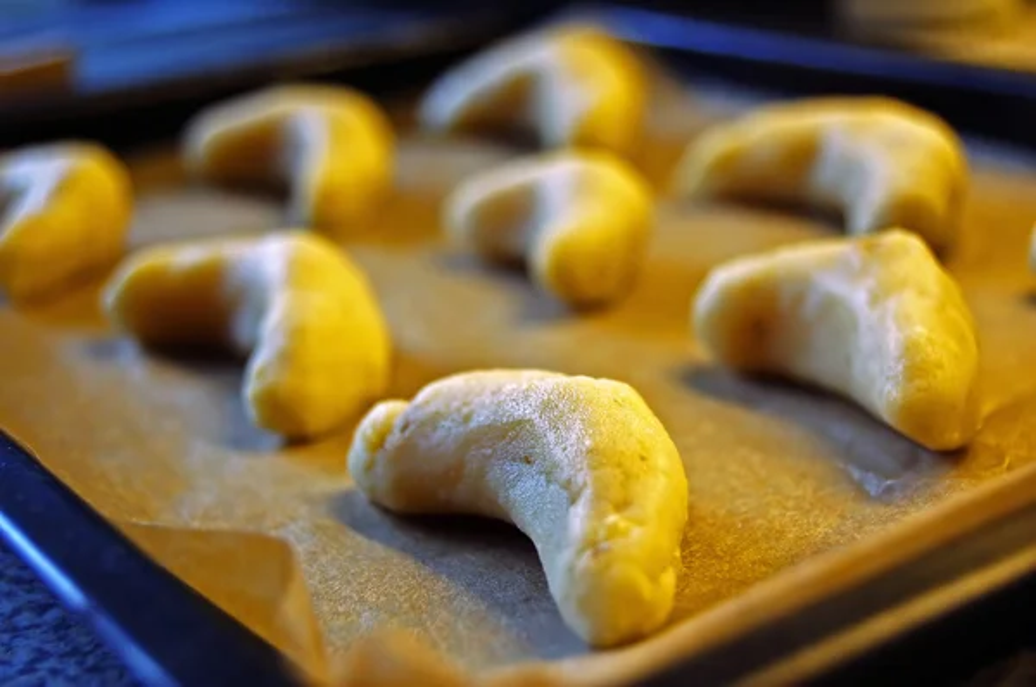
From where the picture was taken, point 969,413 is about 12.7 inches away.
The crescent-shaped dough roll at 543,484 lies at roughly 11.7 inches from the camera.
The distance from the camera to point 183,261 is 15.7 inches.
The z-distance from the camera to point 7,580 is 12.0 inches.
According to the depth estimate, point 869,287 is 13.4 inches from the camera.
